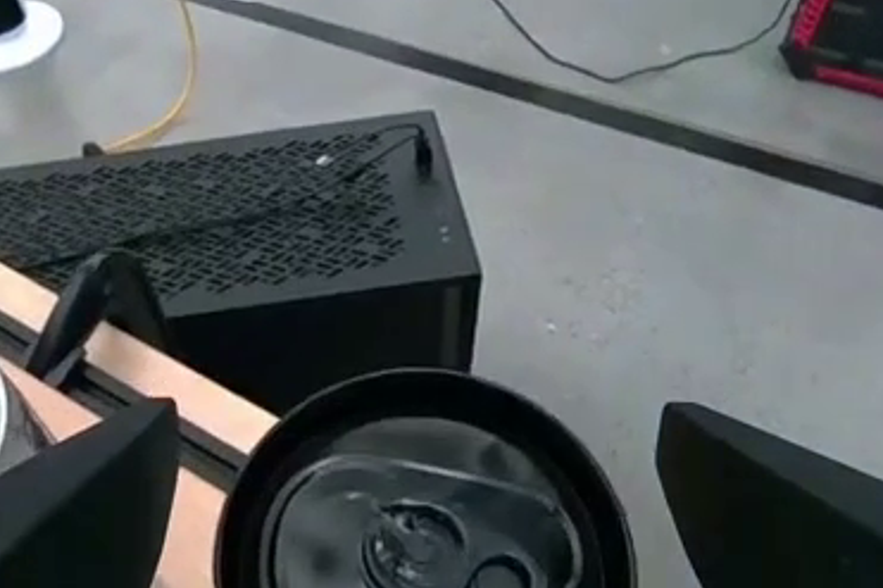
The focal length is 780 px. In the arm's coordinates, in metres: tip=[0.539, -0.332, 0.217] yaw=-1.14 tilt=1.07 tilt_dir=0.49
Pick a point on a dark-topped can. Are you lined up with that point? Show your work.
Dark-topped can: pixel (429, 548)
Where the gripper would land if lowered straight down: (429, 441)
Error right in the picture ≈ 0.000 m
Error up in the picture ≈ -0.015 m
Picture right, in the arm's axes = (cos(yaw), sin(yaw)) = (cos(-1.14), sin(-1.14)) = (0.418, -0.909)
Picture up, in the arm's axes = (-sin(yaw), cos(yaw)) = (0.909, 0.418)
Move = error right × picture right + error up × picture up = 0.000 × (0.418, -0.909) + (-0.015) × (0.909, 0.418) = (-0.014, -0.006) m
New position = tip + move = (0.539, -0.332) + (-0.014, -0.006) = (0.525, -0.338) m
Distance to move = √((-0.014)² + (-0.006)²) = 0.015 m
Lined up (within 0.02 m)? 0.015 < 0.02, so yes
